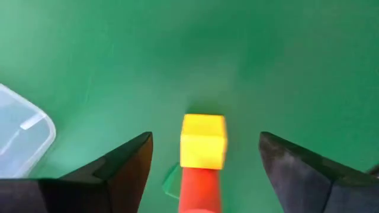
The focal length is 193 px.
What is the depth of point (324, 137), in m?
0.15
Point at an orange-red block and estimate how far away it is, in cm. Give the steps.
Location: (200, 190)
Endpoints: (180, 190), (220, 190)
Apparent span = 220 - 180 = 40 px
True span: about 2.5 cm
Depth = focal length * true span / apparent span = 193 * 2.5 / 40 = 12.1 cm
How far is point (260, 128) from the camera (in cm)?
15.1
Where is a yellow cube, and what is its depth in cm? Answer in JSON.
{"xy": [203, 141], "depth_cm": 12.3}
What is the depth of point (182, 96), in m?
0.14
